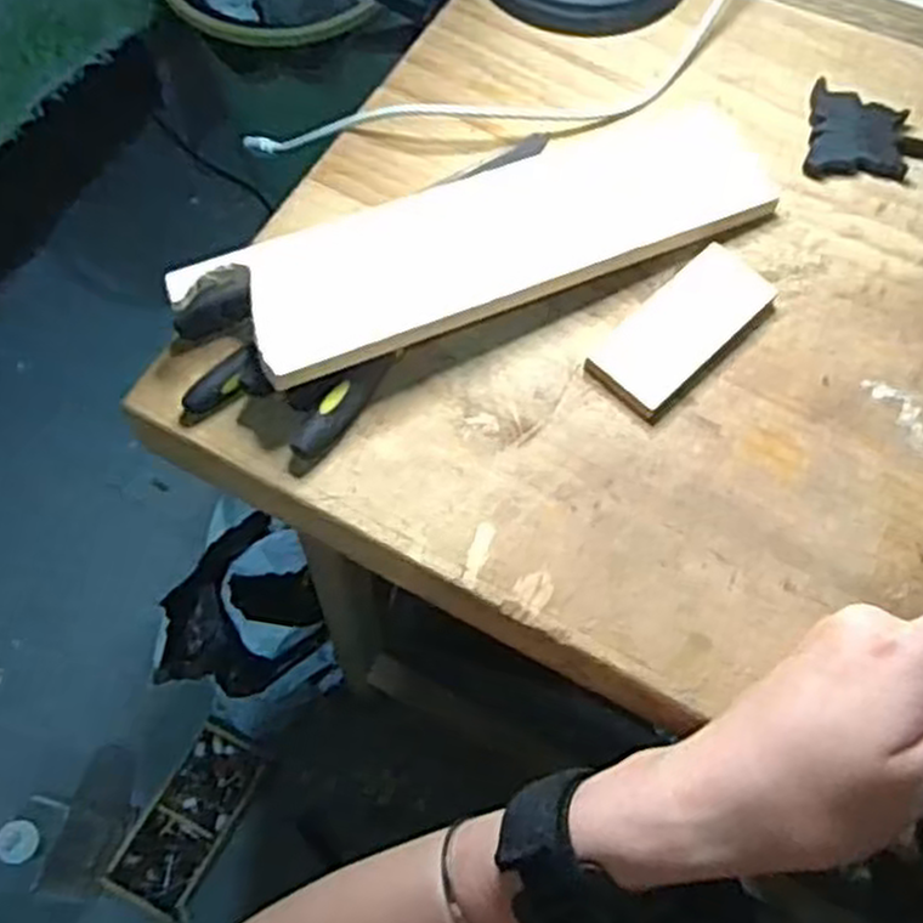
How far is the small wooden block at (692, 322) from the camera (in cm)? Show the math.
Edges: (614, 394), (751, 266)
Physical size ≈ 7.6 cm
Size in pixels = √((751 - 614)² + (394 - 266)²) = 187 px
Focal length ≈ 950 px
Depth = focal length × physical size / size in pixels = 950 × 7.6 / 187 = 38.6 cm
